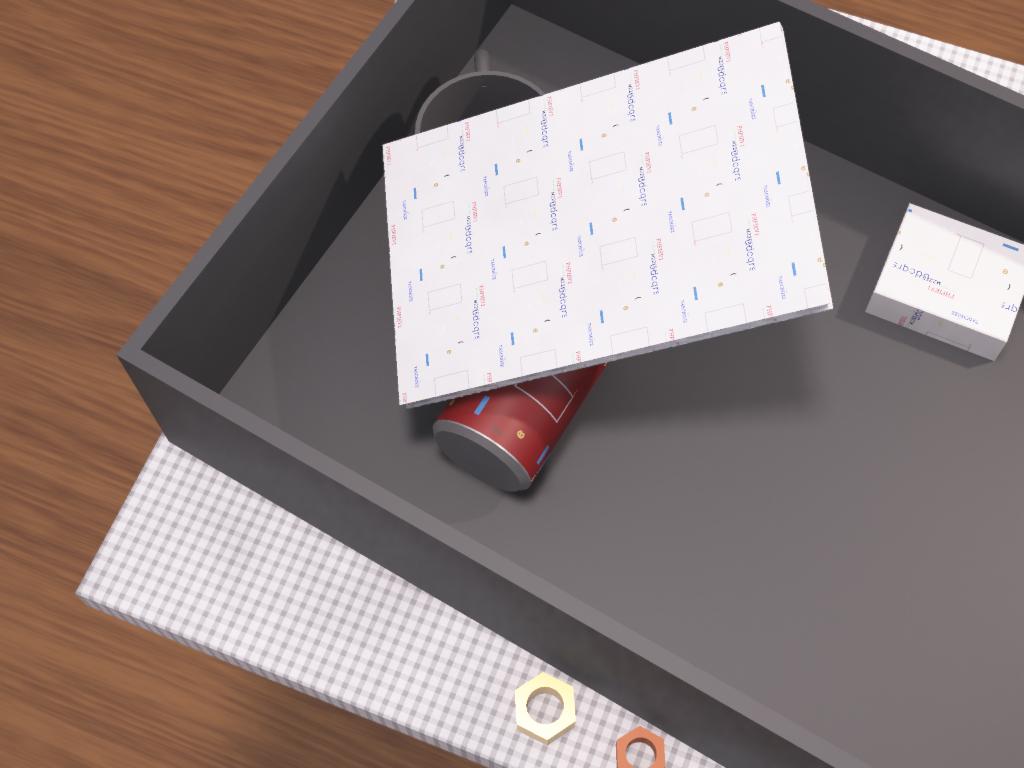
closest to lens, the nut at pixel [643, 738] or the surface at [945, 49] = the nut at pixel [643, 738]
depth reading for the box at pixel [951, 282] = 87.5 centimeters
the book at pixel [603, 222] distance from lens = 78.4 centimeters
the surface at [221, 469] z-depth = 85.6 centimeters
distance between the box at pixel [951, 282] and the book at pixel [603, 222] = 23.8 centimeters
